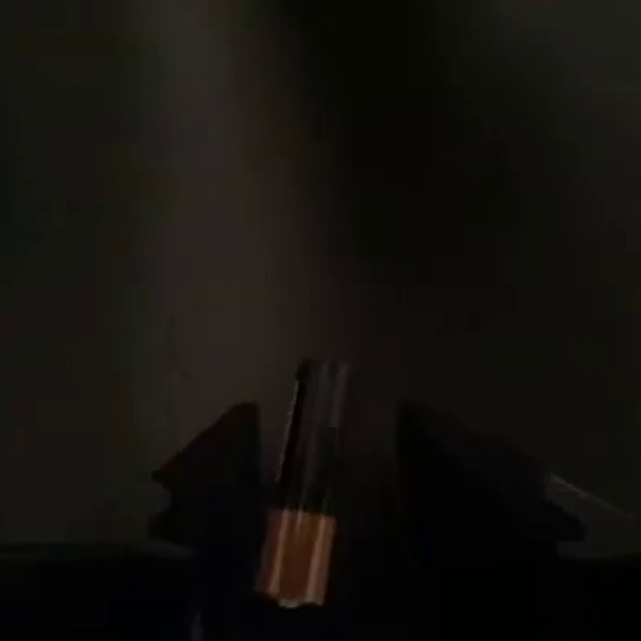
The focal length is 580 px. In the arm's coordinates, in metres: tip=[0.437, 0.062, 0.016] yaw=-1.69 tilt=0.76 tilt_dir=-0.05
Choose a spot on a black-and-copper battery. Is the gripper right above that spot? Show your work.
Black-and-copper battery: at (303, 517)
Where the gripper would land: (326, 430)
Error right in the picture ≈ -0.005 m
Error up in the picture ≈ -0.017 m
Picture right, in the arm's axes = (cos(yaw), sin(yaw)) = (cos(-1.69), sin(-1.69)) = (-0.119, -0.993)
Picture up, in the arm's axes = (-sin(yaw), cos(yaw)) = (0.993, -0.119)
Move = error right * picture right + error up * picture up = -0.005 * (-0.119, -0.993) + (-0.017) * (0.993, -0.119) = (-0.016, 0.007) m
Target = tip + move = (0.437, 0.062) + (-0.016, 0.007) = (0.421, 0.069) m
Length of the move = sqrt((-0.016)^2 + 0.007^2) = 0.017 m
Lined up (within 0.02 m)? 0.017 < 0.02, so yes
